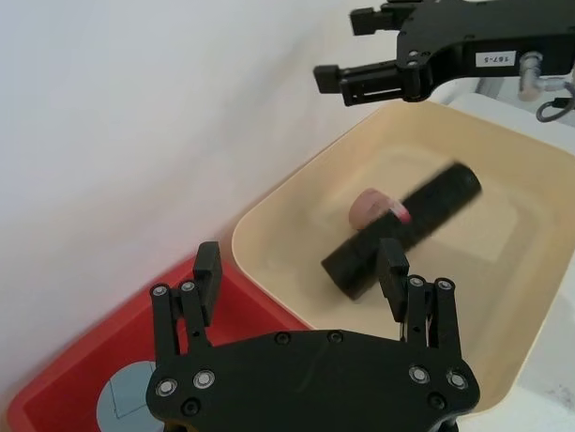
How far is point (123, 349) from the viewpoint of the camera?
0.922 feet

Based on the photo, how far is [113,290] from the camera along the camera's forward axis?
0.277 meters

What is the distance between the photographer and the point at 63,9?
17.3cm

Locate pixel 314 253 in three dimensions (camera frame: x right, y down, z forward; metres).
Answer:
(0.031, 0.042, 0.419)

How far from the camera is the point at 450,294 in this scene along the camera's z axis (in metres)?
0.141

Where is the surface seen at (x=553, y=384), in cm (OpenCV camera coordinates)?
(23.6, 14.9, 32.4)

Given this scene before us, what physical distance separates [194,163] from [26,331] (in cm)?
15.7

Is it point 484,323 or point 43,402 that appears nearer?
point 43,402

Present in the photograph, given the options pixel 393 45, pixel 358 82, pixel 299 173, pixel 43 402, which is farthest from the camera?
pixel 393 45

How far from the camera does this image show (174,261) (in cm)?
31.6

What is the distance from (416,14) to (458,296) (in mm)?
270

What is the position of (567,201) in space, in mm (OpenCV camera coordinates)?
(325, -17, 424)

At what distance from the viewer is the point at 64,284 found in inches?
9.49

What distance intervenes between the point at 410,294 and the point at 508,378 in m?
0.176

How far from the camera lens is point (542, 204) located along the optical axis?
1.475 feet

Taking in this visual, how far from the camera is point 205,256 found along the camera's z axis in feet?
0.541

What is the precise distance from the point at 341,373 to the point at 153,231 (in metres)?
0.216

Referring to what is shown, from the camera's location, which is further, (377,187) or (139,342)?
(377,187)

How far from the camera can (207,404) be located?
9.7 cm

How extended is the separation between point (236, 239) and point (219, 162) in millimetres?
72

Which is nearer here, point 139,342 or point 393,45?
point 139,342

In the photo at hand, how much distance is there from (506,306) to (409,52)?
28.0 centimetres

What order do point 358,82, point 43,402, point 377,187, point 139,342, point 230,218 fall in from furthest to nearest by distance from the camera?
point 377,187, point 230,218, point 139,342, point 43,402, point 358,82
